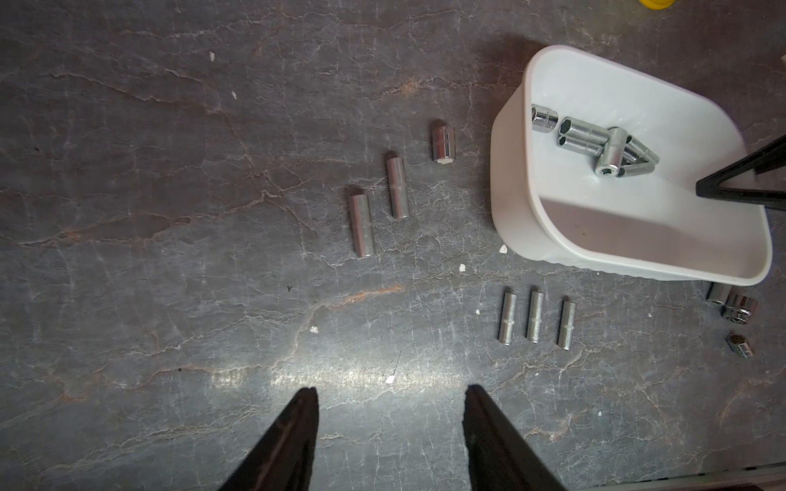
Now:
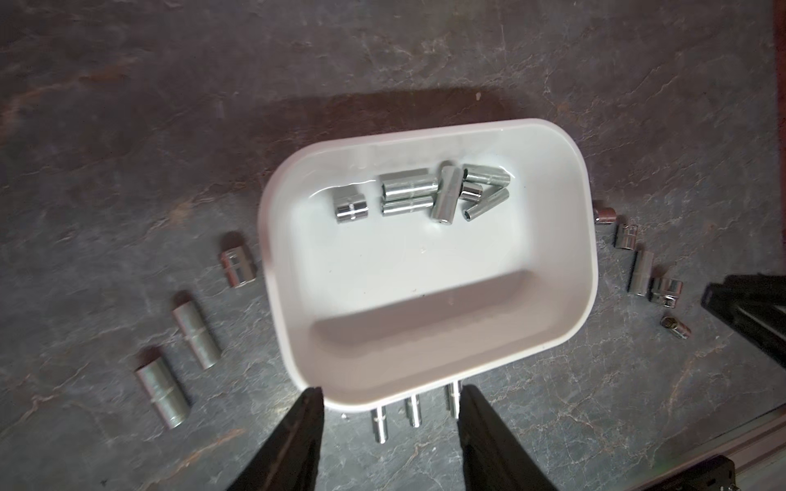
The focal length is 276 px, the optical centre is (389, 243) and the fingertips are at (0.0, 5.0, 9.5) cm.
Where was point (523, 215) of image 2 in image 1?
[659, 191]
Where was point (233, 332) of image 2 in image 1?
[418, 201]
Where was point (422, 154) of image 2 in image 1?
[601, 112]
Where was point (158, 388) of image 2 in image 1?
[364, 217]
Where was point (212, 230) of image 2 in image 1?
[426, 112]
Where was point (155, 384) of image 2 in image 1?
[363, 213]
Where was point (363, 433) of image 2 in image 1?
[488, 334]
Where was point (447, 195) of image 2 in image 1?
[619, 146]
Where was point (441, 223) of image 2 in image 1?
[607, 171]
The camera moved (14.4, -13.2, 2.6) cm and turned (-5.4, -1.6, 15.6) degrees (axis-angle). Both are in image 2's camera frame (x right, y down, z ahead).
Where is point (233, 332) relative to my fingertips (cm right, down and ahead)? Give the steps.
In image 1: (418, 201)
Lens distortion: small
Without the rotation = (418, 201) rotated by (5.4, 1.6, -15.6) degrees = (410, 167)
Disparity in x = 410 - 233 = 177 px
Pixels from centre = 410 - 389 = 21 px
Depth = (focal length * move right - pixels from centre * move ahead) / disparity = (276 * 14.4 - 21 * 2.6) / 177 = (3974.4 - 54.6) / 177 = 3919.8 / 177 = 22.1 cm
Right of the camera ~ -12.6 cm
Down from the camera ~ 6.7 cm
Offset = (right, down, depth) - fingertips = (-12.6, 6.7, 22.1) - (0.0, 5.0, 9.5) = (-12.6, 1.7, 12.6) cm
If I closed now, would that point be between the fingertips? no
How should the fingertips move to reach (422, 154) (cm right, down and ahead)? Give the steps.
In image 1: (601, 112)
Lens distortion: small
Without the rotation = (601, 112) rotated by (5.4, 1.6, -15.6) degrees = (576, 16)
Disparity in x = 576 - 422 = 154 px
Pixels from centre = 576 - 389 = 187 px
Depth = (focal length * move right - pixels from centre * move ahead) / disparity = (276 * 14.4 - 187 * 2.6) / 154 = (3974.4 - 486.2) / 154 = 3488.2 / 154 = 22.7 cm
Right of the camera ~ 2.6 cm
Down from the camera ~ -6.8 cm
Offset = (right, down, depth) - fingertips = (2.6, -6.8, 22.7) - (0.0, 5.0, 9.5) = (2.6, -11.8, 13.2) cm
If I closed now, would that point be between the fingertips? no
